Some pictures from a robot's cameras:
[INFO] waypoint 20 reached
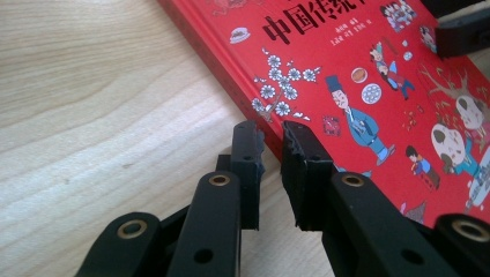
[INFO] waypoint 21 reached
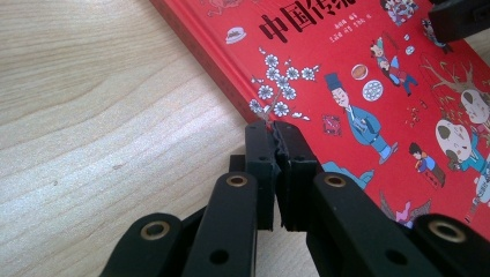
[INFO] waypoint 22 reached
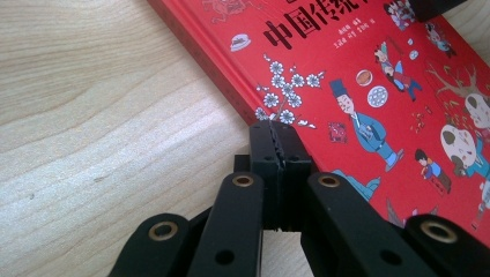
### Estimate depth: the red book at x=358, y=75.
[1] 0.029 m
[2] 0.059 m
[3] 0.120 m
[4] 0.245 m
3

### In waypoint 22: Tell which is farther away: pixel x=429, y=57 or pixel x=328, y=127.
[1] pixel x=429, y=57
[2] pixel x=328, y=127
1

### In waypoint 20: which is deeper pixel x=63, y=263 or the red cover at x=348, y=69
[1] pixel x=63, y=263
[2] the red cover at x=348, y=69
2

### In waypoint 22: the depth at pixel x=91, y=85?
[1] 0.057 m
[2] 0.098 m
2

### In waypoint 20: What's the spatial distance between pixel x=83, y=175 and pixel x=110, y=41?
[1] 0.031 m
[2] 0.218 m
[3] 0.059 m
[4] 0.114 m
3

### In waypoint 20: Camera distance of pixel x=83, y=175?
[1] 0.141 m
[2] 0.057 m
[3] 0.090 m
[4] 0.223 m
3

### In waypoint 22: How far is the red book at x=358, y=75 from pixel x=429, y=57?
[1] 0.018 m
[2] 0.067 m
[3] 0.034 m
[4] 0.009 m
2

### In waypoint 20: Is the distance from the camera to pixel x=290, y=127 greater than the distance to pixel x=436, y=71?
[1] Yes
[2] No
2

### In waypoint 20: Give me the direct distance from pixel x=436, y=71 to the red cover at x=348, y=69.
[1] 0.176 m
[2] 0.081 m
2

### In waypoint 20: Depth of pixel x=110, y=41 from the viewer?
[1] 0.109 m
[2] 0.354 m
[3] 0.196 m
1

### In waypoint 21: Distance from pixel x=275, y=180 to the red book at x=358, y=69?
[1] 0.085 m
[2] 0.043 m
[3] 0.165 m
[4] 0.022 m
1

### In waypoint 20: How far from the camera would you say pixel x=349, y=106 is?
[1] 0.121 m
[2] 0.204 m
1

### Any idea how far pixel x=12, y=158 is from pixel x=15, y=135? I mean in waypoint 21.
0.008 m

